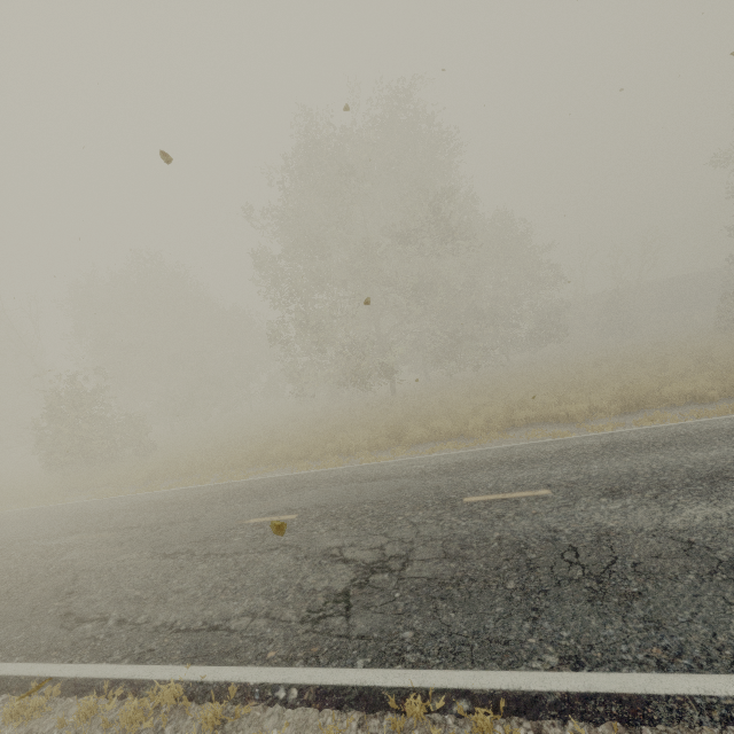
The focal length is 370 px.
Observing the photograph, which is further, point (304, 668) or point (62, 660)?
point (62, 660)

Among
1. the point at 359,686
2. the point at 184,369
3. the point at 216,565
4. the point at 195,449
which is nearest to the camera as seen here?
the point at 359,686

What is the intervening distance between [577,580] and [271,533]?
525cm

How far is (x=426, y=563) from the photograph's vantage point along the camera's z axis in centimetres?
516

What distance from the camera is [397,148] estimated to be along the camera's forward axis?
22797mm

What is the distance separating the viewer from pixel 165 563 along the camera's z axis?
6.82 metres

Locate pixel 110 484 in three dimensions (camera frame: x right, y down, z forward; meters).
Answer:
(-11.72, 5.38, 16.78)

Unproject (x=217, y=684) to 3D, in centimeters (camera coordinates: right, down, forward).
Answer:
(-161, 341, 394)

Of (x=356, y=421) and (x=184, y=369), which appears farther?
(x=184, y=369)

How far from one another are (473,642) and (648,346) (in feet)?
94.9

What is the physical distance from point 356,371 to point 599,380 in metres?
11.8

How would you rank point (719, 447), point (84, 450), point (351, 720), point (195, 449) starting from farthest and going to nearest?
point (195, 449) > point (84, 450) > point (719, 447) > point (351, 720)

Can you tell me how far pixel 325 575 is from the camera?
17.7 ft

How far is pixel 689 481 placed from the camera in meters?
5.87

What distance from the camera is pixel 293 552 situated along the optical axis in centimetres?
625

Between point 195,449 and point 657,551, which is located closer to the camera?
point 657,551

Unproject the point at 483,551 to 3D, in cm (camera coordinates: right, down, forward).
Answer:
(164, 259, 517)

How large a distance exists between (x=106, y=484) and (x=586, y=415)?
798 inches

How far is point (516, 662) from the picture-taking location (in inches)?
135

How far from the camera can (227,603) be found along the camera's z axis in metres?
5.23

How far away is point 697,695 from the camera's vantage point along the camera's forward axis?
9.37 ft
